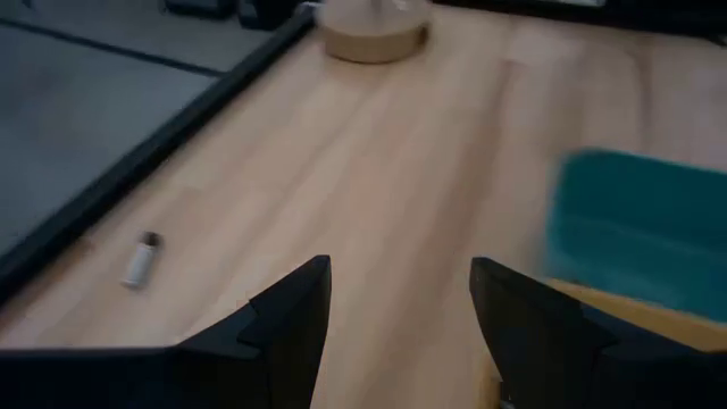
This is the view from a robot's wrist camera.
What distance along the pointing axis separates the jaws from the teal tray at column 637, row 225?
~5.4 in
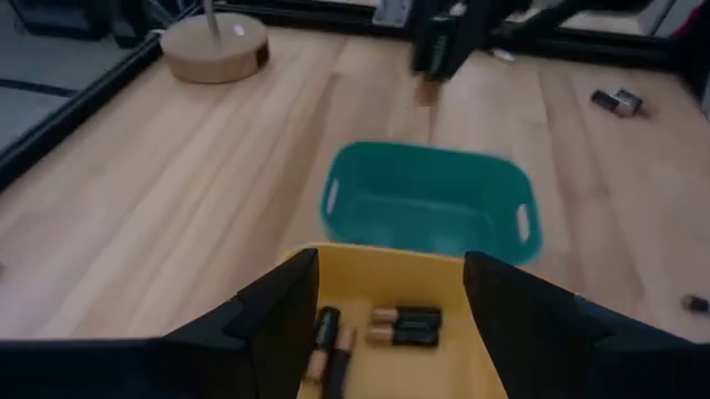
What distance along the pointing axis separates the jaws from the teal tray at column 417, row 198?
~8.5 in
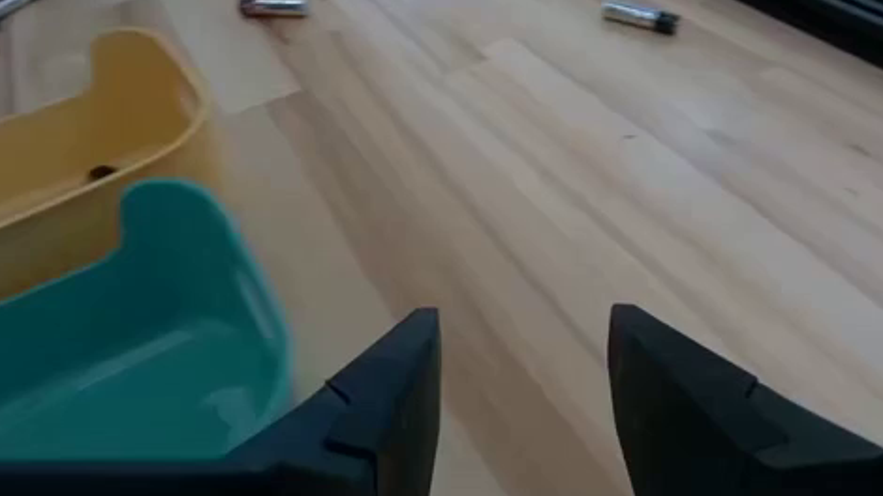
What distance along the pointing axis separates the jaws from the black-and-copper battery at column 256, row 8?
~12.1 in
